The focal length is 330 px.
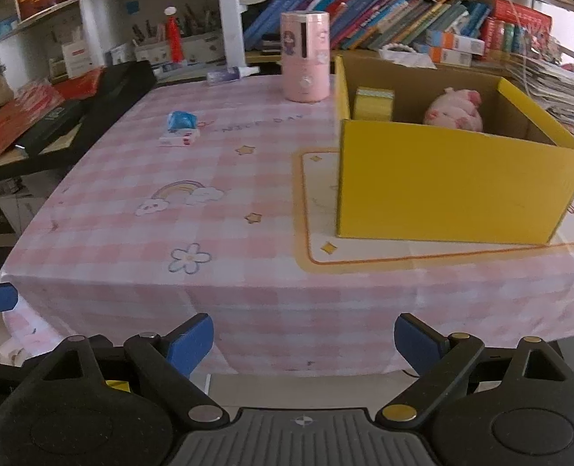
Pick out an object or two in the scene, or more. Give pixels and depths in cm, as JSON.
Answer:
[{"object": "small white box", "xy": [179, 138], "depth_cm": 45.2}, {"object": "pink cylinder", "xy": [305, 57], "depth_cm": 49.3}, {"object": "pink checked table", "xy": [115, 229], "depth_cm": 33.2}, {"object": "small bottle", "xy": [230, 75], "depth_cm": 66.2}, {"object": "yellow cardboard box", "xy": [455, 185], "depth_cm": 24.5}, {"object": "pink plush pig", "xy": [455, 112], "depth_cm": 32.8}]

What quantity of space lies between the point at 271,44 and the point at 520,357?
795 mm

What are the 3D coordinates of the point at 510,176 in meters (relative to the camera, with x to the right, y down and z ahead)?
(0.188, -0.049, 0.230)

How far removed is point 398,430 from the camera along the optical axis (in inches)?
2.01

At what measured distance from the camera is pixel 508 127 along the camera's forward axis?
1.142 ft

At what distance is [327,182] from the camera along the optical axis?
0.369 meters

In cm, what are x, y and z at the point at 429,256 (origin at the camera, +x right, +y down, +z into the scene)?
(13.0, 2.1, 28.1)

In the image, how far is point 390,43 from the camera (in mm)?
677

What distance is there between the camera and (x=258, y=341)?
0.325 meters

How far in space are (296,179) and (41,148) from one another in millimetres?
517

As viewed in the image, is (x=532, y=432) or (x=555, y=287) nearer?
(x=532, y=432)

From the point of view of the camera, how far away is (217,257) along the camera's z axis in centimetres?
29.5

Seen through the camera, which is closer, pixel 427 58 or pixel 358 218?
pixel 358 218

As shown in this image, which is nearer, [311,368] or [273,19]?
[311,368]

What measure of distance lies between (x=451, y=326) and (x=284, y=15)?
0.517 m

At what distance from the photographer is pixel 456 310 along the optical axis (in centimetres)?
27.9

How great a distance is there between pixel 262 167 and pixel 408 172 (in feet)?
0.659

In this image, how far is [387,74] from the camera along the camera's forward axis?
14.94 inches
